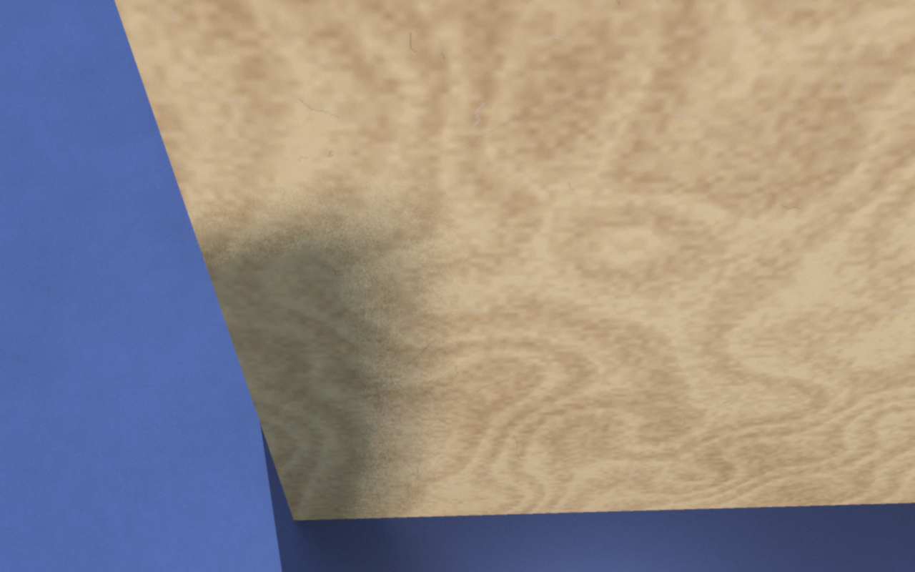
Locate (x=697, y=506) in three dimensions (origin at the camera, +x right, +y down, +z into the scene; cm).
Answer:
(5.6, 5.1, 22.4)

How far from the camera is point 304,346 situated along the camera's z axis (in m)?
0.15

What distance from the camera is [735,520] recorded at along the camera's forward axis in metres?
0.22

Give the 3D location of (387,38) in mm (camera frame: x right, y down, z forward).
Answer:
(-7, -25, 99)

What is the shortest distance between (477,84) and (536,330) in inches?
2.19

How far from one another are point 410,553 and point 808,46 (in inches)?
5.97

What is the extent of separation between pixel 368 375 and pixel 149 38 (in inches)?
3.05

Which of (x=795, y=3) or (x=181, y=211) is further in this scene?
(x=181, y=211)

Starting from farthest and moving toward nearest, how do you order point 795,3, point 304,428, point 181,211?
1. point 181,211
2. point 304,428
3. point 795,3

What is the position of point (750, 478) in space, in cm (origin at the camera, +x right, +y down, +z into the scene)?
(6.4, 4.2, 21.0)

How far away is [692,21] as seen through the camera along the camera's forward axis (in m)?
0.10

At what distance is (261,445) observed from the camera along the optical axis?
9.11 inches

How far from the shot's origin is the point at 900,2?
0.10 metres

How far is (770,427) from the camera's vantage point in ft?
0.61

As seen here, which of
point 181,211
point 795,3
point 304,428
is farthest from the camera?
point 181,211

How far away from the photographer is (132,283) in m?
0.26

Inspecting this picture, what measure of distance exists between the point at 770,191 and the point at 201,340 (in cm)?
16.4

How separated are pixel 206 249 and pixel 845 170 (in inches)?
3.27

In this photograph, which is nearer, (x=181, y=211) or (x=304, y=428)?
(x=304, y=428)

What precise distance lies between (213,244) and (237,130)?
0.077ft

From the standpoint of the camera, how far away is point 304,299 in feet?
0.46

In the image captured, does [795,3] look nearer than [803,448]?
Yes

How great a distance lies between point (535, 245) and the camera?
13.2cm
